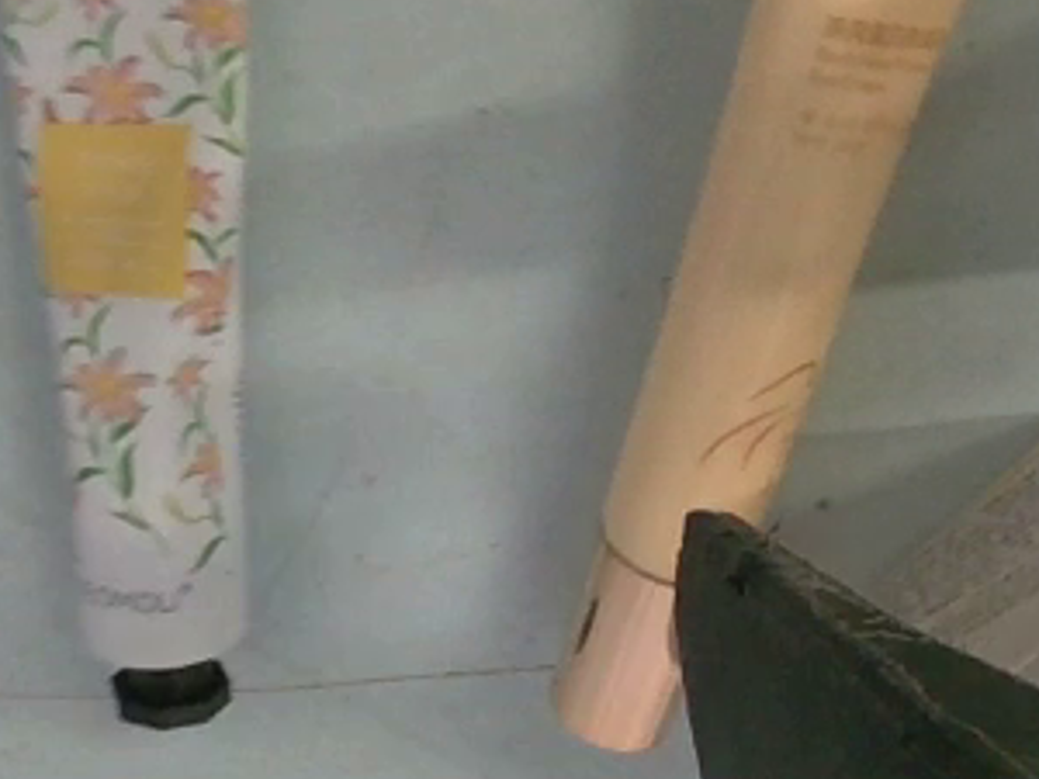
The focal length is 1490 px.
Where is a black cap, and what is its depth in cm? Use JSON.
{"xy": [174, 697], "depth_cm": 22.1}
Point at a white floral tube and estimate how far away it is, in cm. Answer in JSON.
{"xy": [122, 5], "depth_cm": 19.8}
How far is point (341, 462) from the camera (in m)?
0.217
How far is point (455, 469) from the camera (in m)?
0.210
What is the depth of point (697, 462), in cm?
17.6
